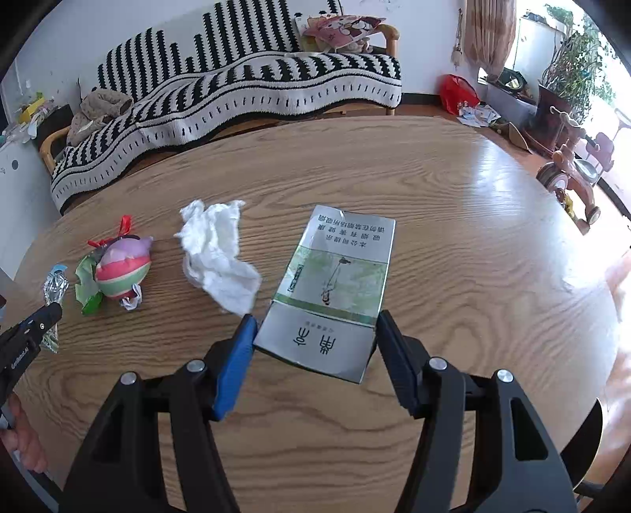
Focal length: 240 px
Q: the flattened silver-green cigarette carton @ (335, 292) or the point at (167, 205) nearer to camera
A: The flattened silver-green cigarette carton @ (335, 292)
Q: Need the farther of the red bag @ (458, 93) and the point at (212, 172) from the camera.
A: The red bag @ (458, 93)
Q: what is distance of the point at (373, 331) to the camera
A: 0.112 m
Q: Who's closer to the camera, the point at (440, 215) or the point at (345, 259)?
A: The point at (345, 259)
